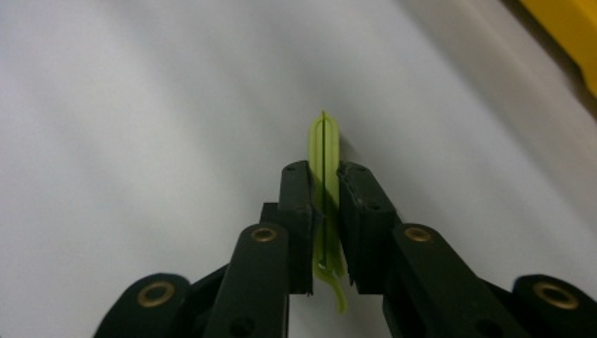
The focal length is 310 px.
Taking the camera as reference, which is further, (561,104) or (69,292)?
(561,104)

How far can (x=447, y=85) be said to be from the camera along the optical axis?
0.464ft

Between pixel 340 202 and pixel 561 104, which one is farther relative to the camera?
pixel 561 104

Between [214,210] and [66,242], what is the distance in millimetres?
57

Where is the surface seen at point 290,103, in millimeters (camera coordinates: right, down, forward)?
(-3, -28, 134)

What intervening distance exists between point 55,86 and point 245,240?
0.12 meters

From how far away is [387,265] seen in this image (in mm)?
73

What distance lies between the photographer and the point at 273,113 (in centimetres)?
13.3

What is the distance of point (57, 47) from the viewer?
0.13 metres

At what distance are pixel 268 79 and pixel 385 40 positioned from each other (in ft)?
0.19

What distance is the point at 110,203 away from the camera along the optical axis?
4.74 inches

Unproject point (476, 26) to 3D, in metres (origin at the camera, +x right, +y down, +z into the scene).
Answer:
(0.087, -0.070, 0.148)

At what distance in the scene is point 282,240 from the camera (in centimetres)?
6.7

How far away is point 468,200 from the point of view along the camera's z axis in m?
0.13

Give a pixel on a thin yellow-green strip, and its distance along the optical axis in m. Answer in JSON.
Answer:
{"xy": [324, 151], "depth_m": 0.087}

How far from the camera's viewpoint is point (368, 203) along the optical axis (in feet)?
0.25

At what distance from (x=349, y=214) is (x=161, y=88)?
3.94 inches

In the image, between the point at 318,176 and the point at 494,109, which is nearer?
the point at 318,176
